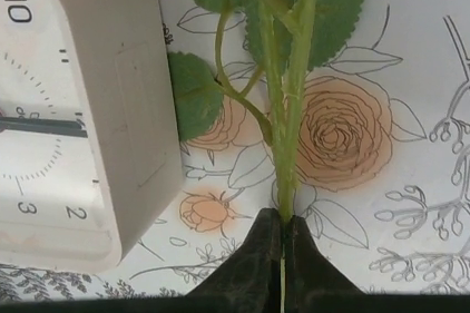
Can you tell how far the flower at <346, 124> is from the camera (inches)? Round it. That's 5 in.
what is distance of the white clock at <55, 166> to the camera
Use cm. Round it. About 13 cm.
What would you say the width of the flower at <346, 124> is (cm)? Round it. Around 3 cm, I'd say.
